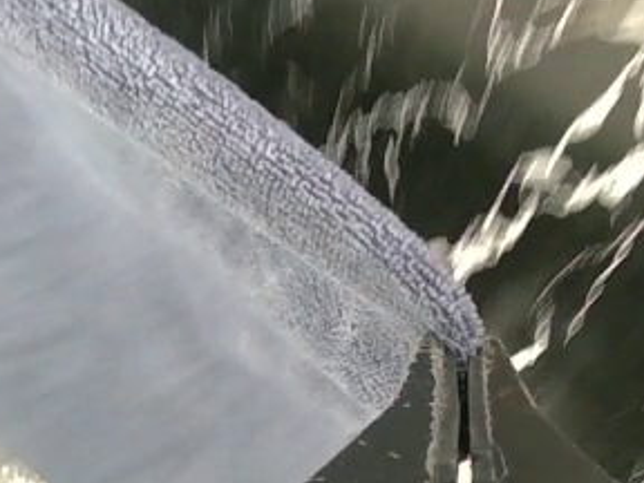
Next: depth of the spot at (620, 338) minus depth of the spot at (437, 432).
roughly 24.0 centimetres
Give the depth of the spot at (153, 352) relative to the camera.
roughly 34.0 centimetres
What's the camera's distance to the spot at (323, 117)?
roughly 37.6 centimetres
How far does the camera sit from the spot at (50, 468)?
roughly 35.6 centimetres
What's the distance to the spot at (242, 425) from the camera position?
roughly 32.3 centimetres
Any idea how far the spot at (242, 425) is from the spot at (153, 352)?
roughly 4.5 centimetres
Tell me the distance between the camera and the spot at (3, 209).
roughly 34.7 centimetres
